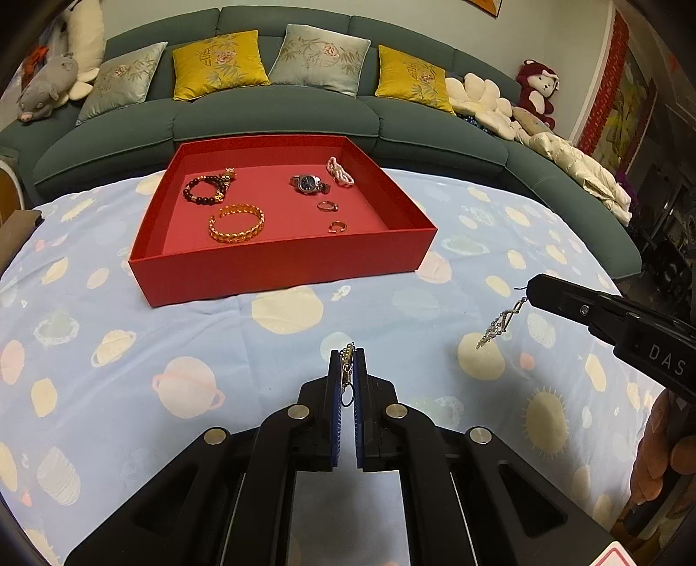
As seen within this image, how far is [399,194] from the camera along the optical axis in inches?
10.11

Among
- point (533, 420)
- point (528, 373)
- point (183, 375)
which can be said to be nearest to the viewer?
point (183, 375)

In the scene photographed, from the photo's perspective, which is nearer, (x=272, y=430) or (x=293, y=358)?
(x=272, y=430)

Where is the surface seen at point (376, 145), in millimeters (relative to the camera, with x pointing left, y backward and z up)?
(-99, -866, 529)

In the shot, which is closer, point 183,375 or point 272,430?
point 272,430

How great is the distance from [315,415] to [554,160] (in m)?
1.645

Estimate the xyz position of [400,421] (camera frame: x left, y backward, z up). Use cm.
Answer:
(-1.5, -7.3, -3.8)

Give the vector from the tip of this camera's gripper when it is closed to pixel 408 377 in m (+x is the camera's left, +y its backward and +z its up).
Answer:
(-0.042, -0.049, -0.024)

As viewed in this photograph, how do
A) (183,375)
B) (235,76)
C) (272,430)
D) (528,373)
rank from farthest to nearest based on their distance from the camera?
(235,76) → (528,373) → (183,375) → (272,430)

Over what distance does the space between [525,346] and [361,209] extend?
0.234 m

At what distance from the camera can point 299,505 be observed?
0.112 metres

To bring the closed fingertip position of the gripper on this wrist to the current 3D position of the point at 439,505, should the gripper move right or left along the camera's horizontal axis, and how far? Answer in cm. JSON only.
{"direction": "right", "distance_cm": 2.0}

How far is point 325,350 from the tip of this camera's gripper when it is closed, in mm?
54

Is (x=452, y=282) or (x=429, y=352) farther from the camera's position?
(x=452, y=282)

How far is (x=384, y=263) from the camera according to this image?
0.747 feet

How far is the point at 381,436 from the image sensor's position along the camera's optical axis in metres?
0.071

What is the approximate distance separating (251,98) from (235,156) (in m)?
0.653

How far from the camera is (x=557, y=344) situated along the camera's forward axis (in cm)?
22.8

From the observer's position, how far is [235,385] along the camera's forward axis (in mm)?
152

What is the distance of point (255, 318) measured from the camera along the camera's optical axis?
186mm

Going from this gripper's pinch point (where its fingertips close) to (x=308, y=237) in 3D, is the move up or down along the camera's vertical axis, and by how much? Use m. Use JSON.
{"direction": "up", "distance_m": 0.072}

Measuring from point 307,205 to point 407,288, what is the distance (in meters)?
0.149

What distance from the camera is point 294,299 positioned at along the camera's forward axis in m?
0.204

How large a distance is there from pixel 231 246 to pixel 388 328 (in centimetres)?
12.8

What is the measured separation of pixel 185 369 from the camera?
0.149 metres

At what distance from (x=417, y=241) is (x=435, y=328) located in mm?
74

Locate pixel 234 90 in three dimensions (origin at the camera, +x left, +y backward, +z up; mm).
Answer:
(449, -763, 792)
